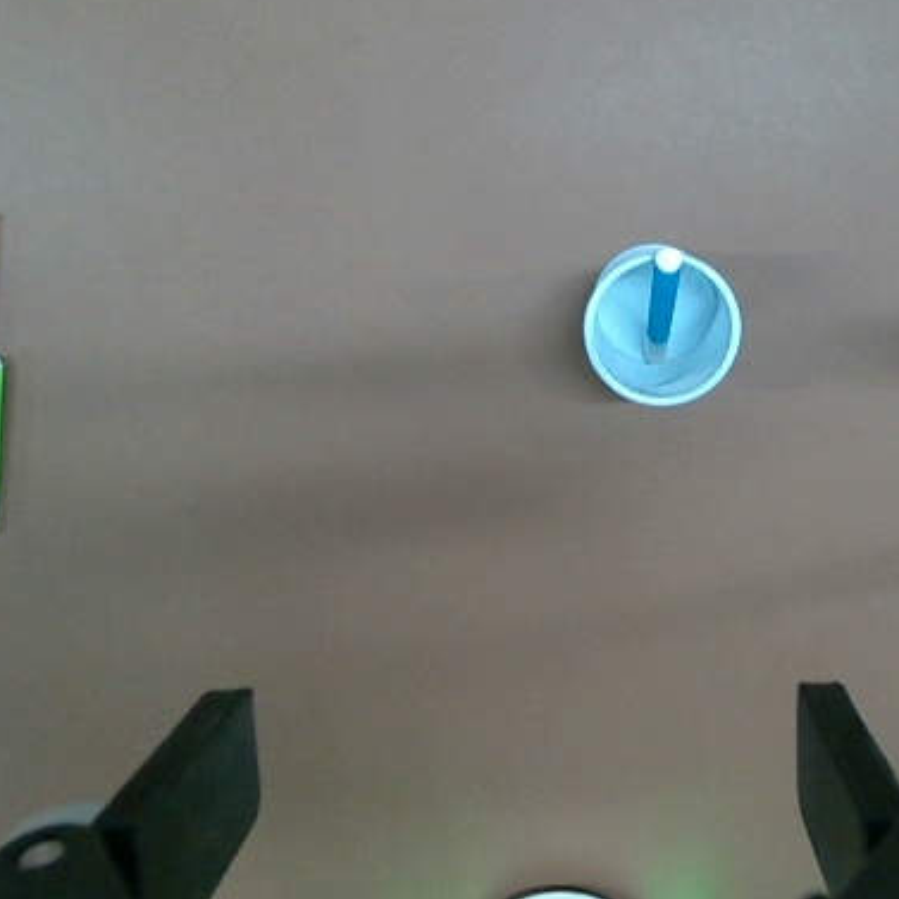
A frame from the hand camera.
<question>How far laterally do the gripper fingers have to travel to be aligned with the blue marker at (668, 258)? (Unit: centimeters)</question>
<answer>Should be 6.0 cm right.</answer>
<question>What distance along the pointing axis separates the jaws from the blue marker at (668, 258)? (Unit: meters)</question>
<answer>Still 0.361 m.</answer>
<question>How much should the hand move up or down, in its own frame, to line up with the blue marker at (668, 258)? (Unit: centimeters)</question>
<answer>It's 8.0 cm up.</answer>
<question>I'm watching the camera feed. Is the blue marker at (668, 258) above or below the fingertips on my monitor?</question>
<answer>The blue marker at (668, 258) appears above the fingertips in the picture.</answer>
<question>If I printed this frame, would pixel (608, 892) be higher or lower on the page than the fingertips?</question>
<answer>Pixel (608, 892) is lower in the frame.</answer>
